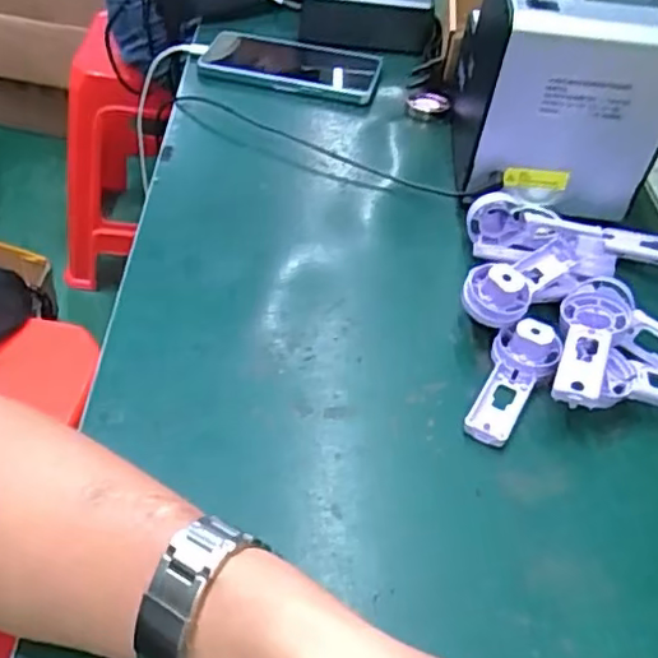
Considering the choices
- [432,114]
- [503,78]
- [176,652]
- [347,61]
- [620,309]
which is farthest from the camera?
[347,61]

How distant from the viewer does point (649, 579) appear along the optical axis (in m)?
0.383

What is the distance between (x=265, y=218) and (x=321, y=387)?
17.7 cm

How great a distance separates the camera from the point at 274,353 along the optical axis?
1.510 ft

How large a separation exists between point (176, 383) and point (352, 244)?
0.621ft

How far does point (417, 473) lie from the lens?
41.3cm

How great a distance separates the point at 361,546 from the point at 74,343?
1.708 ft

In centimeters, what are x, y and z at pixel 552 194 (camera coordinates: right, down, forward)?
(17.2, -10.4, 59.6)

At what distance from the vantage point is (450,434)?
17.21 inches

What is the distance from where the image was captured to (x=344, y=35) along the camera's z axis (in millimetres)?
786

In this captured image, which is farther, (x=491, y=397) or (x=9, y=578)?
(x=491, y=397)

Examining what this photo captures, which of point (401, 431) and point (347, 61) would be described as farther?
point (347, 61)

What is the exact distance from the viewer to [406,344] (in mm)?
487

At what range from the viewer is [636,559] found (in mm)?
390

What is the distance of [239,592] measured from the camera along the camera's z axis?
0.810 ft

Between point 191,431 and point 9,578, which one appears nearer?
point 9,578

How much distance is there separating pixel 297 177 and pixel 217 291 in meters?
0.157

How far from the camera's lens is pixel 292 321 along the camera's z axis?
1.576ft

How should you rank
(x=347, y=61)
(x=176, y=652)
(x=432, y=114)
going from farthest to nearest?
1. (x=347, y=61)
2. (x=432, y=114)
3. (x=176, y=652)

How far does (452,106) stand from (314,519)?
0.472m

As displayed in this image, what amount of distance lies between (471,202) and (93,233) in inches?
41.63

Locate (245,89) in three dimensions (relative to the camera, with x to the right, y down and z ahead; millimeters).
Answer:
(-78, -220, 690)

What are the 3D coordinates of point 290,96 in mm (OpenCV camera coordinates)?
(-36, -214, 691)
